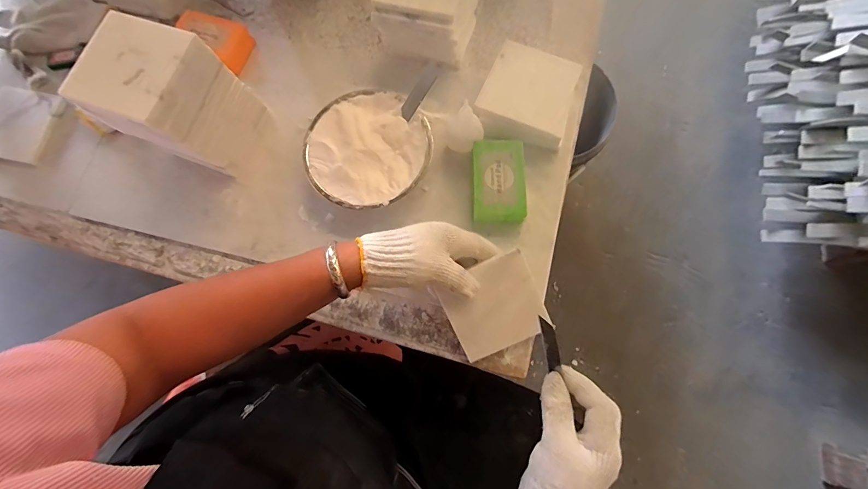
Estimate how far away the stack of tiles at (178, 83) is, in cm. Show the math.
Endpoints: (84, 48), (267, 135)
Physical size: about 23.2 cm
Size in the image = sqrt((267 - 84)^2 + (135 - 48)^2) = 203 px
Focal length: about 370 px
Depth = focal length * physical size / size in the image = 370 * 23.2 / 203 = 42.3 cm
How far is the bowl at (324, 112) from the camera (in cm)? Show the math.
Endpoints: (302, 147), (434, 147)
Physical size: about 16.0 cm
Size in the image = 434 - 302 = 132 px
Depth = focal length * physical size / size in the image = 370 * 16.0 / 132 = 44.8 cm
